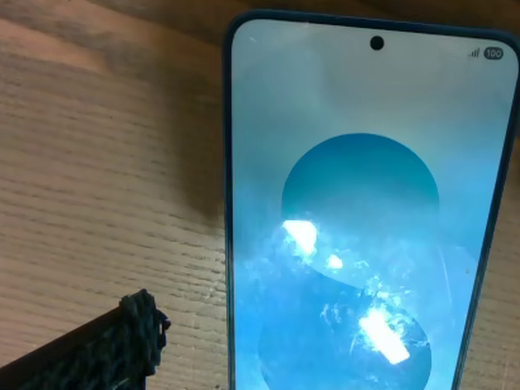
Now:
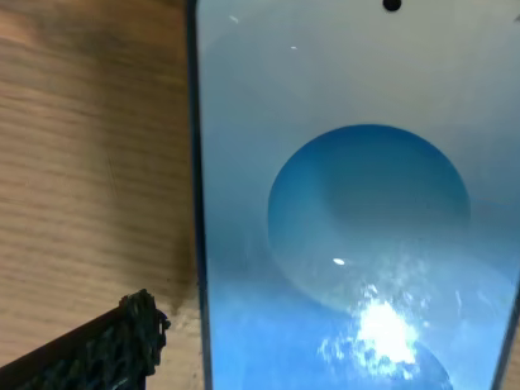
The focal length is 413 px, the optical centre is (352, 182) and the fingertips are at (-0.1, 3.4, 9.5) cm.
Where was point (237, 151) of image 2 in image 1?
[260, 153]
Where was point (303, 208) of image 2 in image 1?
[311, 198]
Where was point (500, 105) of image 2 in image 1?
[459, 120]
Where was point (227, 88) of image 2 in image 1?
[254, 105]
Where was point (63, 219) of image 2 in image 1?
[117, 208]
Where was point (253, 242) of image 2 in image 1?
[271, 225]
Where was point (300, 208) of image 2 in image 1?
[309, 198]
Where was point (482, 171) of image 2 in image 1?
[448, 170]
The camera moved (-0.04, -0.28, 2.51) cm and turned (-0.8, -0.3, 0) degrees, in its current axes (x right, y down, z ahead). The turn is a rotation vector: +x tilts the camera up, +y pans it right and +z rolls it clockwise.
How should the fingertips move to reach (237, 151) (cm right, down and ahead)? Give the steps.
Same point in image 1: (260, 153)
Lens distortion: small
With the camera's turn undone = (260, 153) rotated by (0.8, 0.3, 0) degrees = (262, 147)
Disparity in x = 262 − 237 = 25 px
Pixels from centre = 262 − 352 = -90 px
Depth = (focal length × move right − pixels from centre × move ahead) ÷ disparity = (413 × (-0.04) − (-90) × 2.51) ÷ 25 = (-16.52 − (-225.9)) ÷ 25 = 209.38 ÷ 25 = 8.4 cm
Right of the camera = (x − centre x) × depth ÷ focal length = (237 − 352) × 8.4 ÷ 413 = -2.3 cm
Down from the camera = (y − centre y) × depth ÷ focal length = (151 − 182) × 8.4 ÷ 413 = -0.6 cm
Offset = (right, down, depth) − fingertips = (-2.3, -0.6, 8.4) − (-0.1, 3.4, 9.5) = (-2.2, -4.0, -1.1) cm
If I closed now, would that point be between the fingertips? no
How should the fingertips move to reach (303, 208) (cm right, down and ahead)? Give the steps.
Same point in image 1: (311, 198)
Lens distortion: small
With the camera's turn undone = (311, 198) rotated by (0.8, 0.3, 0) degrees = (313, 192)
Disparity in y = 192 − 208 = -16 px
Pixels from centre = 192 − 182 = 10 px
Depth = (focal length × move down − pixels from centre × move ahead) ÷ disparity = (413 × (-0.28) − 10 × 2.51) ÷ (-16) = (-115.64 − 25.1) ÷ (-16) = -140.74 ÷ (-16) = 8.8 cm
Right of the camera = (x − centre x) × depth ÷ focal length = (303 − 352) × 8.8 ÷ 413 = -1.0 cm
Down from the camera = (y − centre y) × depth ÷ focal length = (208 − 182) × 8.8 ÷ 413 = 0.6 cm
Offset = (right, down, depth) − fingertips = (-1.0, 0.6, 8.8) − (-0.1, 3.4, 9.5) = (-0.9, -2.8, -0.7) cm
If I closed now, would that point be between the fingertips? no
